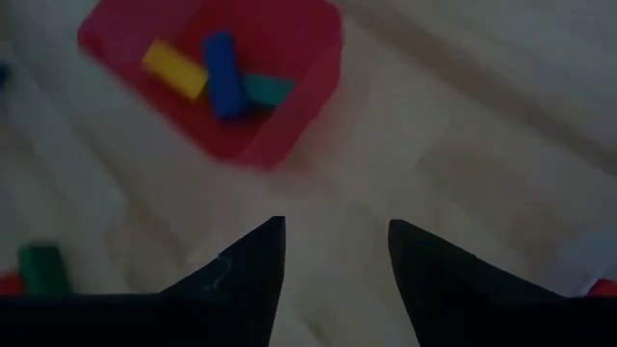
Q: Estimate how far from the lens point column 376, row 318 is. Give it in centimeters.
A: about 22.1cm
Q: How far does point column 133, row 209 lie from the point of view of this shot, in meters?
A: about 0.281m
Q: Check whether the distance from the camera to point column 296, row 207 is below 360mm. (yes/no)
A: yes
